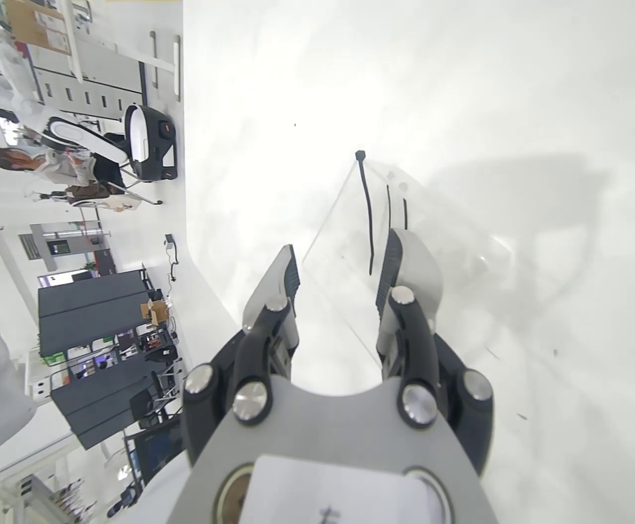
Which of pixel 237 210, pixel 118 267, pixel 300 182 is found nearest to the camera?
pixel 300 182

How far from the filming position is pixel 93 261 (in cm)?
442.8

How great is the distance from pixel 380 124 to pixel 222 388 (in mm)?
168

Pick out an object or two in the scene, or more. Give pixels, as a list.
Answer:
- clear plastic holder (337, 248)
- black zip tie (370, 218)

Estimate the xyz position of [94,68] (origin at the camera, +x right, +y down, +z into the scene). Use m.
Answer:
(-2.416, -1.765, 2.188)

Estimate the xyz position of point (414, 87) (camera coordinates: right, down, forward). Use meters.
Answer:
(0.048, -0.097, 0.136)

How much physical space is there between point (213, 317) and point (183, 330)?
1430 mm

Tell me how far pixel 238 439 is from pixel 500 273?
0.14 meters

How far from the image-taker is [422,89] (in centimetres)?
13.3

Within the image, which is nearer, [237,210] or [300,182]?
[300,182]

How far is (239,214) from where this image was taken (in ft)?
1.01

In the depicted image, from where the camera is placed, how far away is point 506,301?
0.12 meters

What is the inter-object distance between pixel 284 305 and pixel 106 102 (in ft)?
12.12

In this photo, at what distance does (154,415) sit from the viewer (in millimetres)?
3521

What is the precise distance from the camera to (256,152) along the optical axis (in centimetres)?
25.8

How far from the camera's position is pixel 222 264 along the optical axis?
0.37 meters

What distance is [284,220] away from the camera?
0.24 metres

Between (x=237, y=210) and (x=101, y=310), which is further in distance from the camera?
(x=101, y=310)
